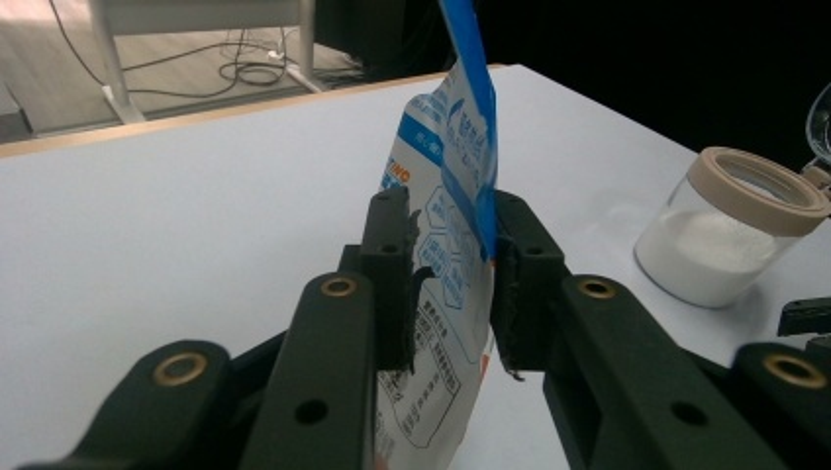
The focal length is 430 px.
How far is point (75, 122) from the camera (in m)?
1.38
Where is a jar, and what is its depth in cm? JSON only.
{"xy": [743, 208], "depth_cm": 26.2}
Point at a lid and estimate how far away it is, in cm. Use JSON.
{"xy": [769, 206], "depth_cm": 25.5}
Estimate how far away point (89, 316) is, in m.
0.21
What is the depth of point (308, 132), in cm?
39.0
